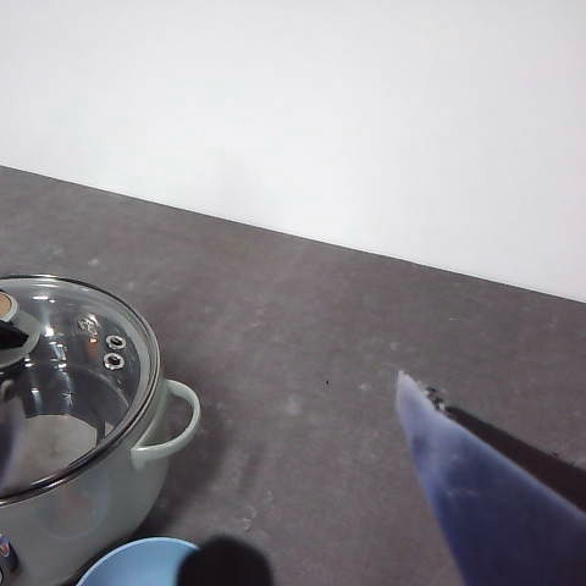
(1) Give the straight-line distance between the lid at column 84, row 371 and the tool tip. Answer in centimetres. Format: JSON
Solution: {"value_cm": 39.2}
